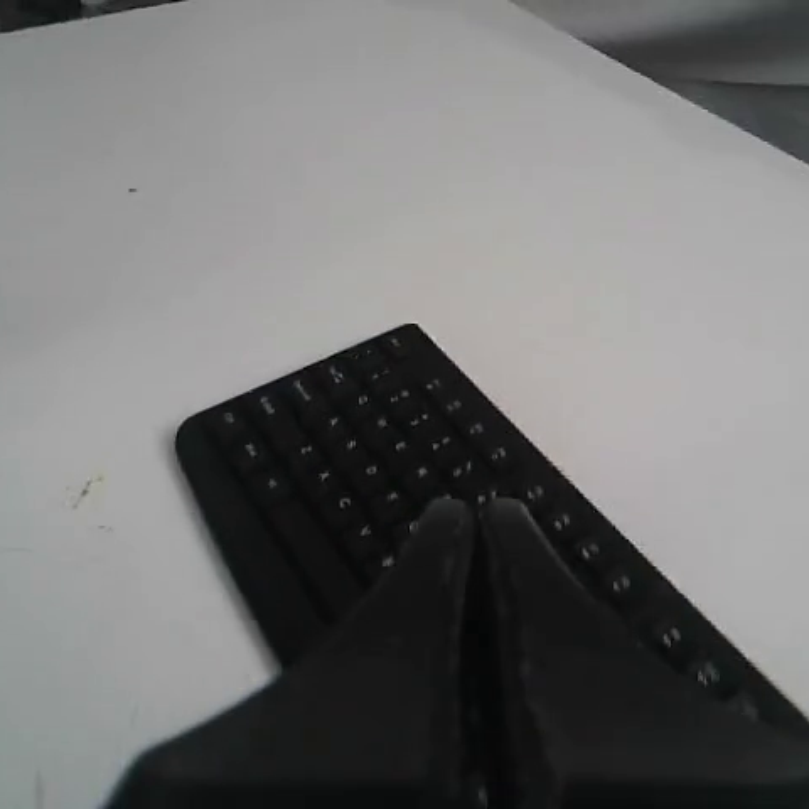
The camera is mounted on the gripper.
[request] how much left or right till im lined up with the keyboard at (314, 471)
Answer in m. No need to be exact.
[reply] left: 0.07 meters
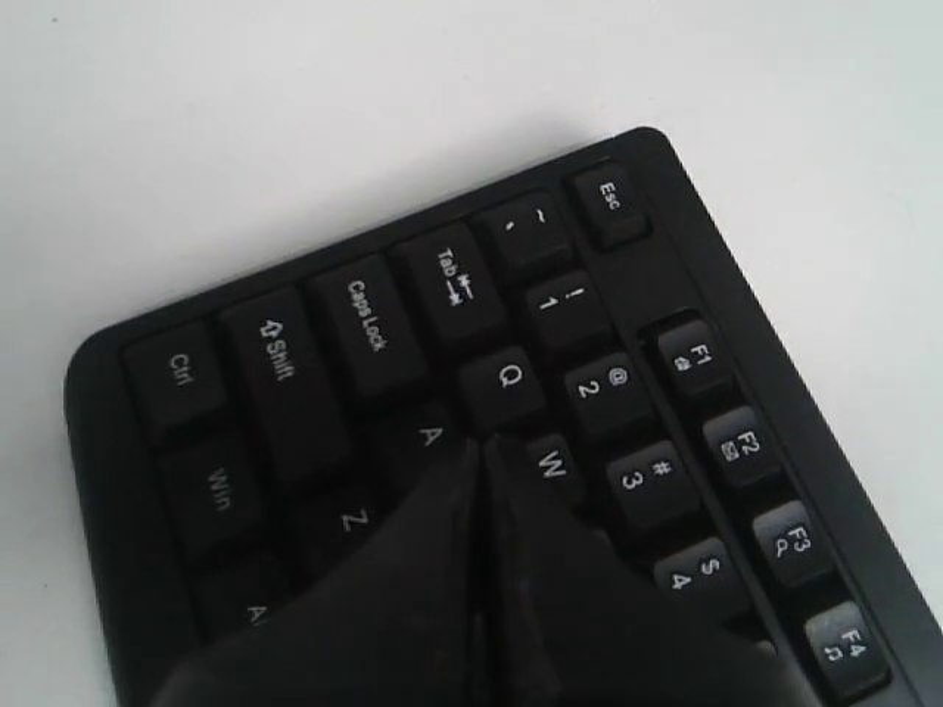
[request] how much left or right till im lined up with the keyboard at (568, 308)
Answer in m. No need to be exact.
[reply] right: 0.02 meters
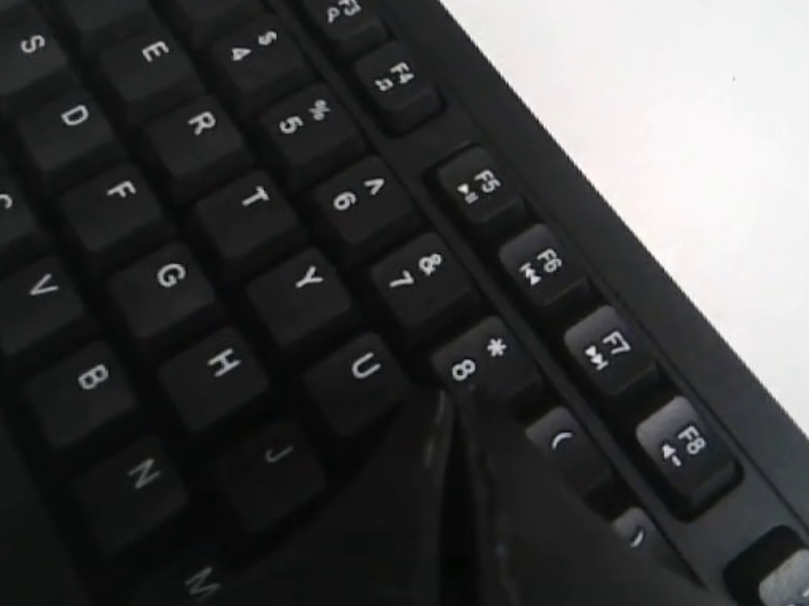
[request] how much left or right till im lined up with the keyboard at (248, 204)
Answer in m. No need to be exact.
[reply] left: 0.04 meters
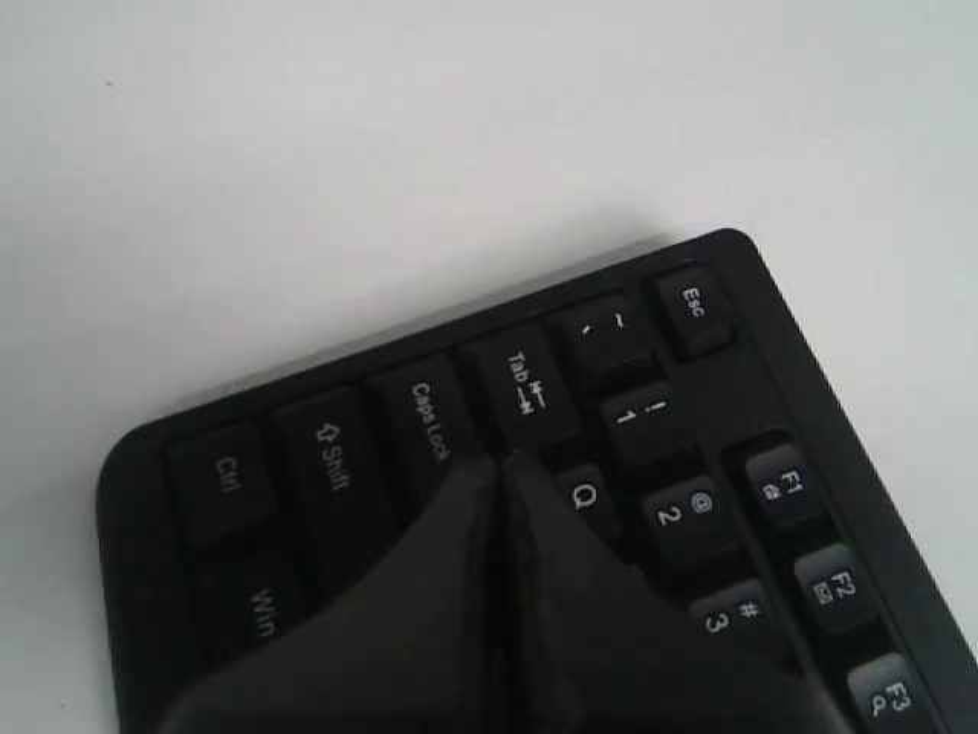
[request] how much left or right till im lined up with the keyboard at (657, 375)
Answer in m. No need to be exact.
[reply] right: 0.03 meters
